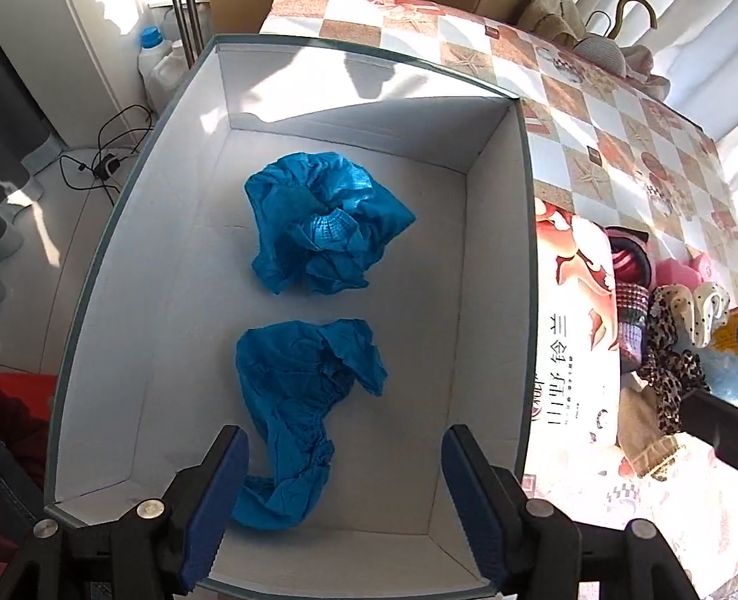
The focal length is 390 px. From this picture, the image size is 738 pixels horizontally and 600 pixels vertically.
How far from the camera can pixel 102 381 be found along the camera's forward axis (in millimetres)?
154

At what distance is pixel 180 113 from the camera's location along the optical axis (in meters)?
0.183

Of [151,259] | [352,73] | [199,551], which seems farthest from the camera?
[352,73]

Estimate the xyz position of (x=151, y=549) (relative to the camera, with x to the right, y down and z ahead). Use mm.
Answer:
(-42, 48, 55)

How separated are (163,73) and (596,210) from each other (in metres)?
0.947

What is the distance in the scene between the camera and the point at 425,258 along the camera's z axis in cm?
27.2

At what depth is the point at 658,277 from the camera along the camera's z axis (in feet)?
1.040

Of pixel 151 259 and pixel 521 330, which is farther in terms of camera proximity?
pixel 151 259

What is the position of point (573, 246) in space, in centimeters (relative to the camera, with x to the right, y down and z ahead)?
(13.2, -3.7, 22.2)

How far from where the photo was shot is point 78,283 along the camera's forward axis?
74.4 cm

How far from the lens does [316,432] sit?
210 millimetres

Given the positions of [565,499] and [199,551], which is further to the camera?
[565,499]

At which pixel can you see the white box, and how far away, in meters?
(497, 285), 0.211 meters

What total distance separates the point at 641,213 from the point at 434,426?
33.9 centimetres

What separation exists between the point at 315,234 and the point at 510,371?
0.128m

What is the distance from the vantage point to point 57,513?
10.2 centimetres

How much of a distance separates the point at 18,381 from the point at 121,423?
484 millimetres

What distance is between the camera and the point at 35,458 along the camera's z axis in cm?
35.5
